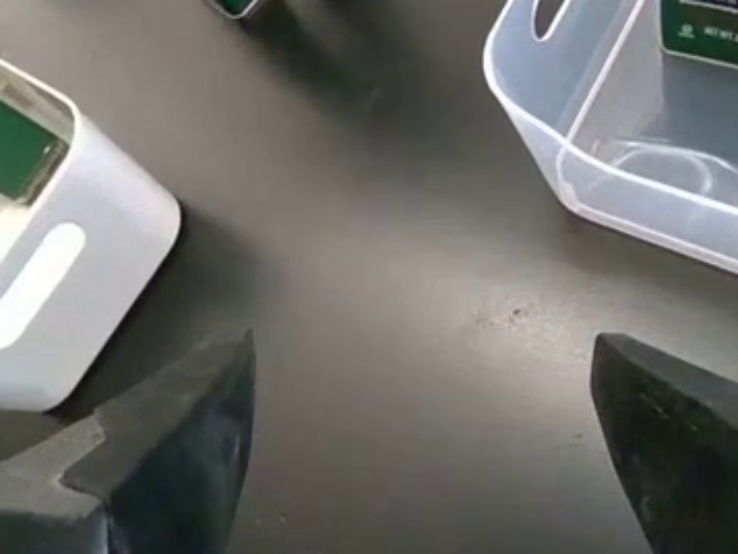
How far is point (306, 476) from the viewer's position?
0.257 m

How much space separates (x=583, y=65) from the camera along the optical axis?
260mm

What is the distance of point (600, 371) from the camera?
105 millimetres

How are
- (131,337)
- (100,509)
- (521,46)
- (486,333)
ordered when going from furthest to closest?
(131,337) → (486,333) → (521,46) → (100,509)

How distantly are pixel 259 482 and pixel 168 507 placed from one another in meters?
0.198

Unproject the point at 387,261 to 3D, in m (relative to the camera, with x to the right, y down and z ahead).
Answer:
(0.007, -0.007, 0.275)

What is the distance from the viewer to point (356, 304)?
0.897 ft

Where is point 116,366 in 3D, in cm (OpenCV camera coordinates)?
(-11.6, 4.1, 30.8)

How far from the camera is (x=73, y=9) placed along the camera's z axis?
1.378 feet

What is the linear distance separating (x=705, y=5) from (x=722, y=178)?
0.061 metres

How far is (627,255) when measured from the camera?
24.0cm

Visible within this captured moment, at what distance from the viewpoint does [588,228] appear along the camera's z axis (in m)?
0.248

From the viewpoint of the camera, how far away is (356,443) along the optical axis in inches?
10.00

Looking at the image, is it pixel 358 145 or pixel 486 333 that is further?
pixel 358 145

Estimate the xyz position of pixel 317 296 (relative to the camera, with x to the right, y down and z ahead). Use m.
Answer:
(-0.022, 0.008, 0.282)

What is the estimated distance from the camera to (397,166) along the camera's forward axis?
0.289 meters

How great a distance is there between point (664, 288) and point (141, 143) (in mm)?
266

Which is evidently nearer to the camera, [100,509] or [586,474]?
[100,509]

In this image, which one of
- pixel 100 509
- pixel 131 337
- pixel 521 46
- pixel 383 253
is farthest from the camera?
pixel 131 337

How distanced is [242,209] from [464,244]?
0.110 m

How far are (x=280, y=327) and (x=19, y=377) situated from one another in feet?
0.357
